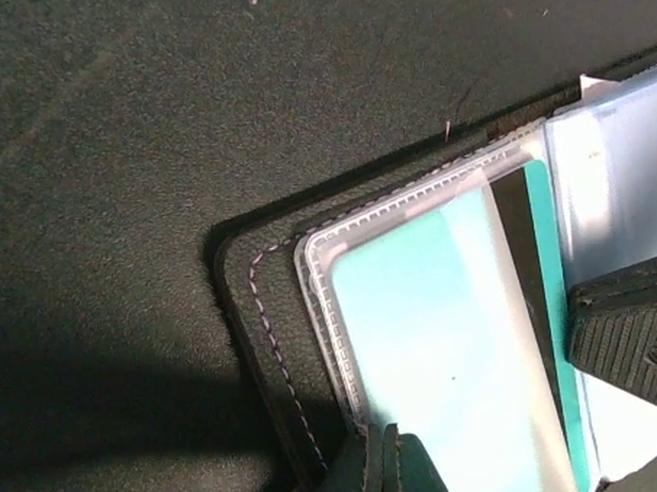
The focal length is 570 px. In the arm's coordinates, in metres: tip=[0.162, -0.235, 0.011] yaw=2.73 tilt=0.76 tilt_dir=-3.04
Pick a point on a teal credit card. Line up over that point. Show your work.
Teal credit card: at (435, 349)
Where the gripper would land: (358, 449)
Gap right in the image ≈ 0.013 m
Gap up in the image ≈ 0.018 m
Image right, in the arm's axes = (cos(yaw), sin(yaw)) = (cos(2.73), sin(2.73)) = (-0.916, 0.400)
Image up, in the arm's axes = (-sin(yaw), cos(yaw)) = (-0.400, -0.916)
Move = gap right × image right + gap up × image up = 0.013 × (-0.916, 0.400) + 0.018 × (-0.400, -0.916) = (-0.019, -0.011) m
Target = tip + move = (0.162, -0.235) + (-0.019, -0.011) = (0.143, -0.246) m
Length of the move = √((-0.019)² + (-0.011)²) = 0.022 m
Already lined up (within 0.02 m)? 0.022 ≥ 0.02, so no
